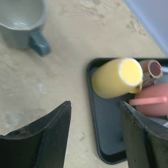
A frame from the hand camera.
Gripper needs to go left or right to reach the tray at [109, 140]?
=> The answer is right.
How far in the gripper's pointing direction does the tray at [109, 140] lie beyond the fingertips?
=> 69mm along the approach axis.
